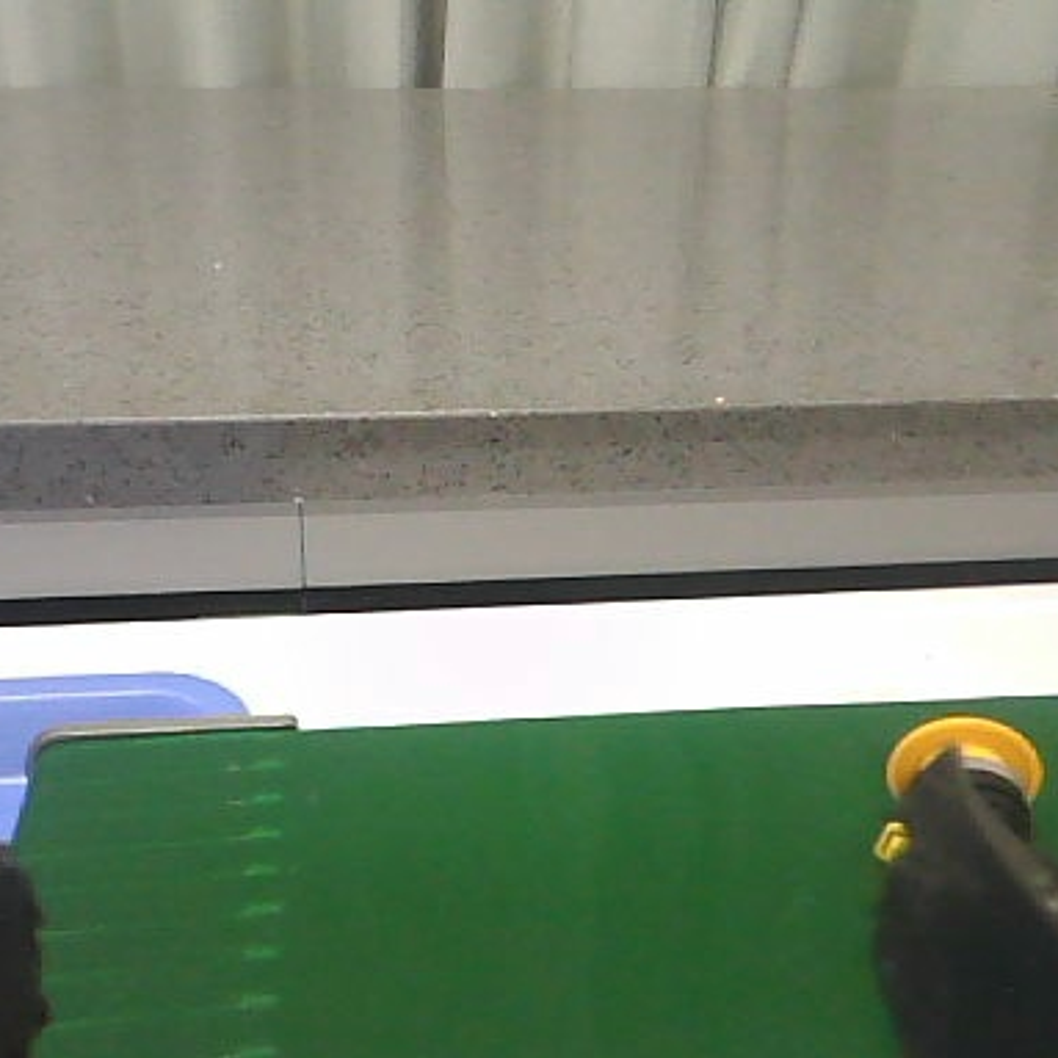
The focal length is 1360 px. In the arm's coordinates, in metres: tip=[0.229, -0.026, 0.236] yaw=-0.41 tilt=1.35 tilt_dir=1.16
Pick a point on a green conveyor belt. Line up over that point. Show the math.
Green conveyor belt: at (556, 926)
Spot straight below the gripper: below the image
Gap right in the image ~ 0.032 m
Gap up in the image ~ 0.164 m
Image right, in the arm's axes = (cos(yaw), sin(yaw)) = (cos(-0.41), sin(-0.41)) = (0.917, -0.399)
Image up, in the arm's axes = (-sin(yaw), cos(yaw)) = (0.399, 0.917)
Move = gap right * image right + gap up * image up = 0.032 * (0.917, -0.399) + 0.164 * (0.399, 0.917) = (0.095, 0.138) m
Target = tip + move = (0.229, -0.026) + (0.095, 0.138) = (0.324, 0.112) m
Distance to move = sqrt(0.095**2 + 0.138**2) = 0.168 m
Already lined up (within 0.02 m)? 0.168 >= 0.02, so no
